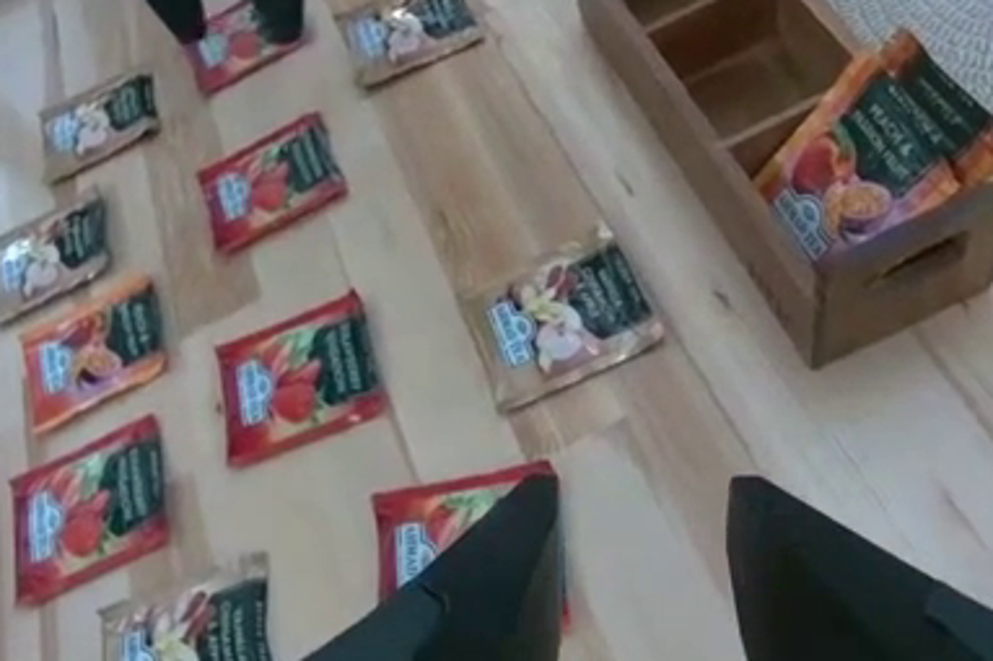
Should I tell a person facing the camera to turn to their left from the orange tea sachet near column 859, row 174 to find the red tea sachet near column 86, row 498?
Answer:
no
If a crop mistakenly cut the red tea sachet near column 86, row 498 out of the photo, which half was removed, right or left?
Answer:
left
